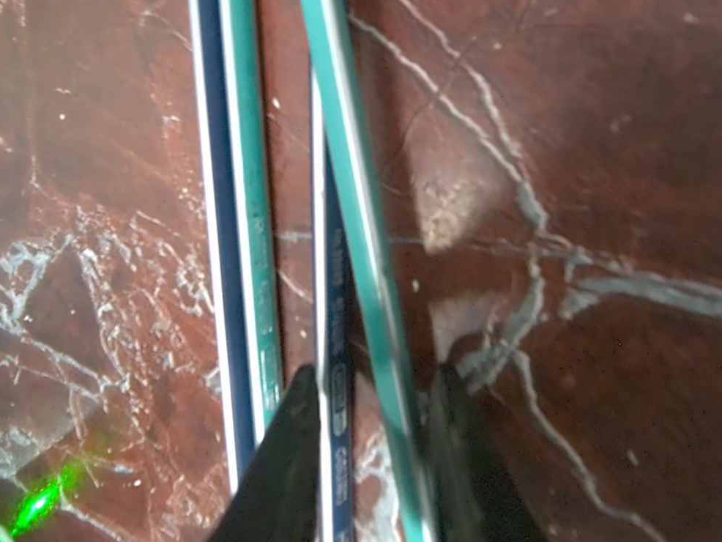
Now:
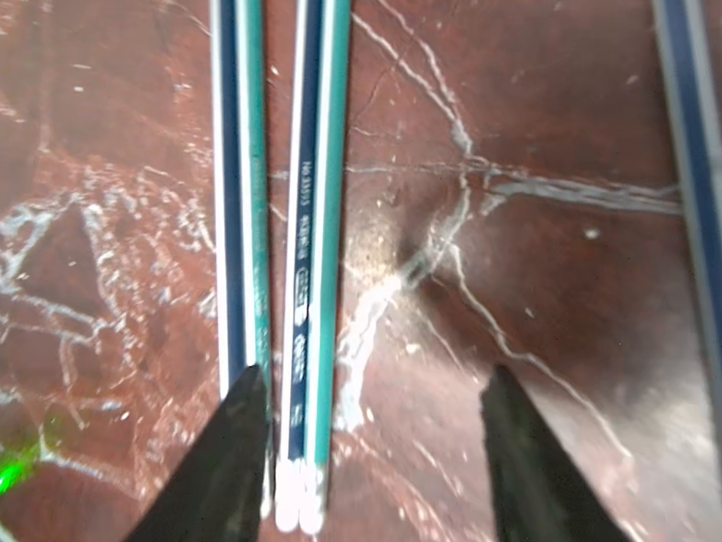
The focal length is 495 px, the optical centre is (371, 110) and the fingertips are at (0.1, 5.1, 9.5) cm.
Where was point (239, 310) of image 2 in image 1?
[245, 392]
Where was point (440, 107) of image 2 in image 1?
[499, 162]
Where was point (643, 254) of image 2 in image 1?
out of view
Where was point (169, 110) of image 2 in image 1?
[158, 146]
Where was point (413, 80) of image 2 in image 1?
[460, 123]
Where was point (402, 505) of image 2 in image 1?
out of view
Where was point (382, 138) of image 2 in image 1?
[418, 199]
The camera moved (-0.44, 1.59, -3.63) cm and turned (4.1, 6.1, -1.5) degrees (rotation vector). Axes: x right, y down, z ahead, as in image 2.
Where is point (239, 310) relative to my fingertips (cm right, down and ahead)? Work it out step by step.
Same point in image 1: (245, 392)
Lens distortion: small
With the camera's turn undone = (245, 392) rotated by (-4.1, -6.1, 1.5) degrees = (171, 448)
Parallax in y = 448 - 310 = 138 px
Pixels from centre = 448 - 110 = 338 px
Depth = (focal length · move down - pixels from centre · move ahead) / parallax = (495 · 1.59 - 338 · (-3.63)) / 138 = (787.05 - (-1226.94)) / 138 = 2013.99 / 138 = 14.6 cm
Right of the camera ≈ -3.9 cm
Down from the camera ≈ 5.5 cm
From the fingertips = (right, down, depth) - fingertips = (-3.9, 5.5, 14.6) - (0.1, 5.1, 9.5) = (-4.0, 0.4, 5.1) cm
Would the fingertips close on that exact spot? no
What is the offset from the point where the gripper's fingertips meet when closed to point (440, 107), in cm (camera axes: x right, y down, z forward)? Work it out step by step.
Same point in image 1: (499, 162)
Lens distortion: small
With the camera's turn undone = (499, 162) rotated by (-4.1, -6.1, 1.5) degrees = (443, 199)
Parallax in y = 199 - 107 = 92 px
Pixels from centre = 199 - 110 = 89 px
Depth = (focal length · move down - pixels from centre · move ahead) / parallax = (495 · 1.59 - 89 · (-3.63)) / 92 = (787.05 - (-323.07)) / 92 = 1110.12 / 92 = 12.1 cm
Right of the camera = (x - centre x) · depth / focal length = (440 - 371) · 12.1 / 495 = 1.7 cm
Down from the camera = (y - centre y) · depth / focal length = (107 - 110) · 12.1 / 495 = -0.1 cm
From the fingertips = (right, down, depth) - fingertips = (1.7, -0.1, 12.1) - (0.1, 5.1, 9.5) = (1.6, -5.2, 2.6) cm
Would the fingertips close on that exact spot? no
